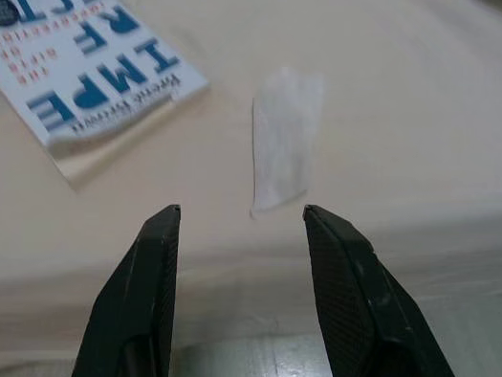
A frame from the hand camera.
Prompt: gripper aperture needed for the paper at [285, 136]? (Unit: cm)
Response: 4.6

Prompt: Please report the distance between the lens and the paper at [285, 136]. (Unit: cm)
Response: 30.4

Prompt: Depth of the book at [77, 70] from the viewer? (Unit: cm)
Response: 32.9

